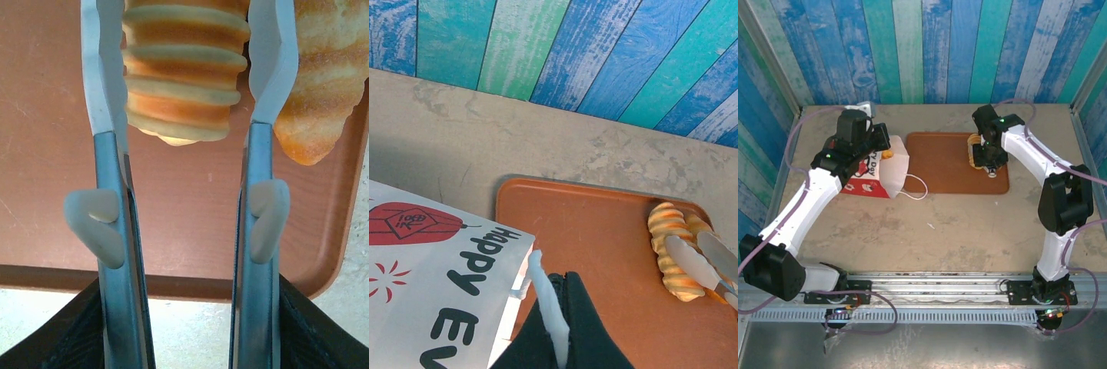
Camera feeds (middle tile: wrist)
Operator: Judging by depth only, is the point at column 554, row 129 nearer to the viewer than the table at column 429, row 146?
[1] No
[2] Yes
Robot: [1] No
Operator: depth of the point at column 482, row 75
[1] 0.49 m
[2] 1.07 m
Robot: [1] 0.49 m
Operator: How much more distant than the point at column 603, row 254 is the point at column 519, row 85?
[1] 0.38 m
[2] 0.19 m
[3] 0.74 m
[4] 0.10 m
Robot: [4] 0.10 m
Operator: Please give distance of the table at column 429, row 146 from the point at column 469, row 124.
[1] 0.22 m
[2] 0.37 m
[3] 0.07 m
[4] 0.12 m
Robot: [3] 0.07 m
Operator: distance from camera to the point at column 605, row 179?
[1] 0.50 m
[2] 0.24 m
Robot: [1] 0.50 m
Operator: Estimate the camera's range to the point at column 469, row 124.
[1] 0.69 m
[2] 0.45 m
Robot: [2] 0.45 m
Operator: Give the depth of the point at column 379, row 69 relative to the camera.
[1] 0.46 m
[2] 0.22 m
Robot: [1] 0.46 m
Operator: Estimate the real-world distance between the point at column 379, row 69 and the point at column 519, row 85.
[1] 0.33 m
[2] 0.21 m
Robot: [2] 0.21 m
